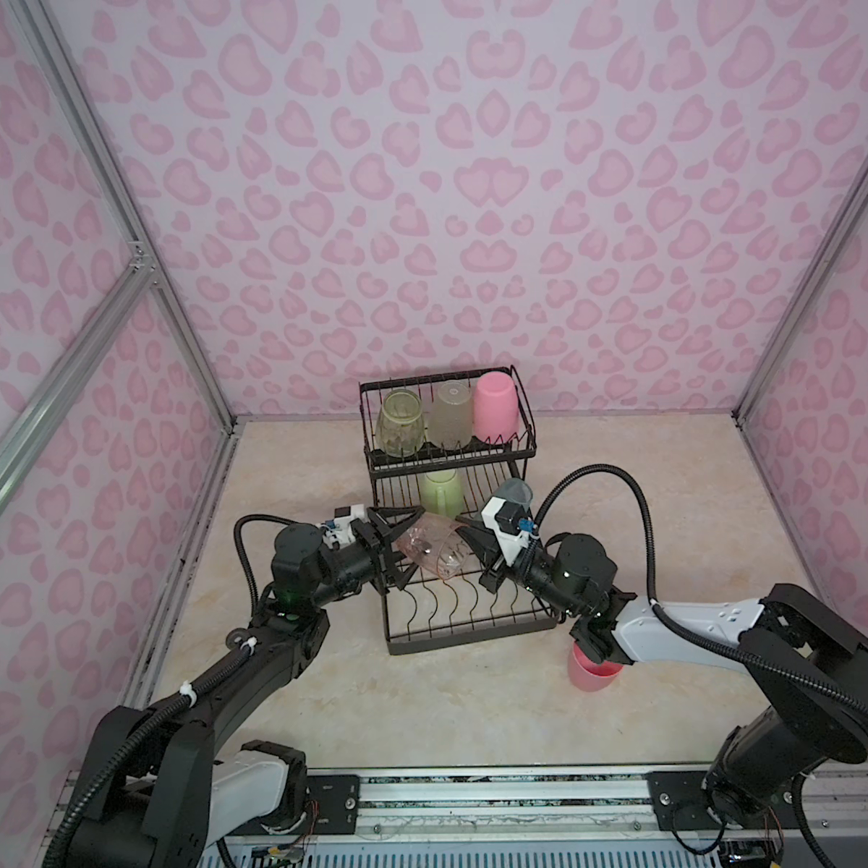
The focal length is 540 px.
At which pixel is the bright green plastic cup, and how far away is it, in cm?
(401, 430), 84.7 cm
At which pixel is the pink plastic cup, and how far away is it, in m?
(495, 410), 0.878 m
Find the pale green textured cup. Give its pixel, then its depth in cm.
(449, 414), 87.2 cm
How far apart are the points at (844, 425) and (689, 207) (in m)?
0.47
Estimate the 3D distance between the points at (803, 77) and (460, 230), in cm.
54.1
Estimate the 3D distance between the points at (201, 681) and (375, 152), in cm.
78.5
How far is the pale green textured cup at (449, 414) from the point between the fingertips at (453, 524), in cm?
19.2
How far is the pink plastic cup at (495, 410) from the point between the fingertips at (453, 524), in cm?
21.3
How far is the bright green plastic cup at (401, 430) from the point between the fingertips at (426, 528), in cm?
16.1
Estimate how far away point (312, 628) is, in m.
0.65
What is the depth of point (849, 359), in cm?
95.0
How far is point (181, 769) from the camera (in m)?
0.42
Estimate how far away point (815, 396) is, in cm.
103.7
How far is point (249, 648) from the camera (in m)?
0.56
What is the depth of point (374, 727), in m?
0.81
